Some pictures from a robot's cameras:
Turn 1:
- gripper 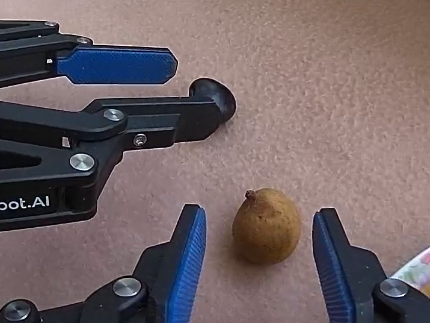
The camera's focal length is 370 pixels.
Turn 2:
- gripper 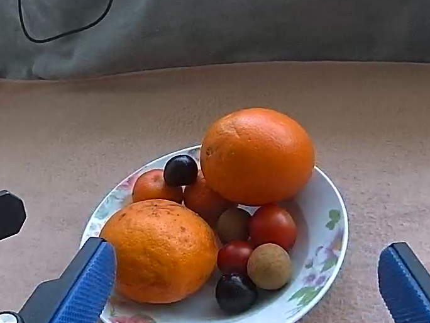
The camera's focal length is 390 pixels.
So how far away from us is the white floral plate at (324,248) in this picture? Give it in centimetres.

roughly 22.6 centimeters

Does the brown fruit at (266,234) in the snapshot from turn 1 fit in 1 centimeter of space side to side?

no

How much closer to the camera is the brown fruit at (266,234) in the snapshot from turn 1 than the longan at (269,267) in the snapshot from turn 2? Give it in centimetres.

8.6 centimeters

